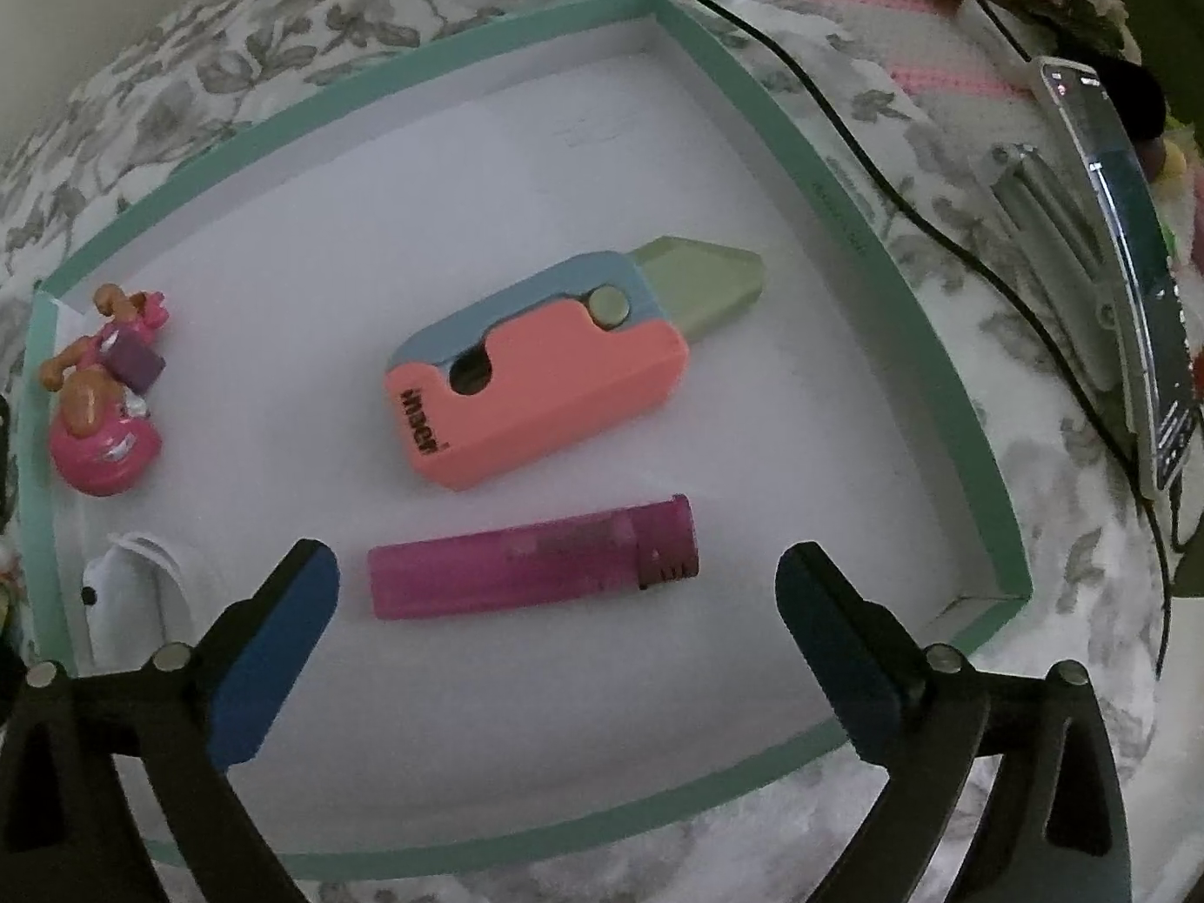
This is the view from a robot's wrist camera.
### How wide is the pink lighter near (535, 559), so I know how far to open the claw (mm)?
20 mm

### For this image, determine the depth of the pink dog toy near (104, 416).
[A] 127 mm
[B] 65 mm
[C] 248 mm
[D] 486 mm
A

